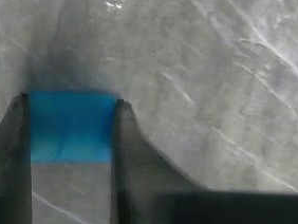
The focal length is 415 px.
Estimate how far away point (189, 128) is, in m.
0.163
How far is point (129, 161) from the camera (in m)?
0.091
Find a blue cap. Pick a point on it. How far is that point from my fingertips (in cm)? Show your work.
Where the fingertips would meet: at (80, 109), depth ≈ 14.9 cm
Blue cap: at (71, 130), depth ≈ 14.3 cm
Ahead = object depth - fingertip depth = 14.3 - 14.9 = -0.6 cm
Right of the fingertips ≈ -0.3 cm
Down from the fingertips ≈ 0.7 cm
Straight-line distance = √(ahead² + right² + down²) = √((-0.6)² + (-0.3)² + 0.7²) = 1.0 cm
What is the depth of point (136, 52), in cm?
15.1
